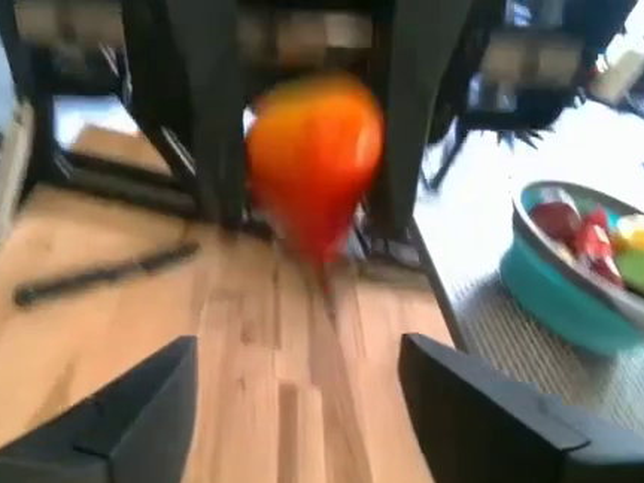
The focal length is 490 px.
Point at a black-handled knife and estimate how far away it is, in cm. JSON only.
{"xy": [40, 289], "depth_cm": 47.6}
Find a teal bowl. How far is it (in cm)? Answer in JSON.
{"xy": [598, 315], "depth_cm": 37.2}
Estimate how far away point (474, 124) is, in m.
0.176
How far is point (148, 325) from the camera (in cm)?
49.3
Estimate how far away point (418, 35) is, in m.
0.118
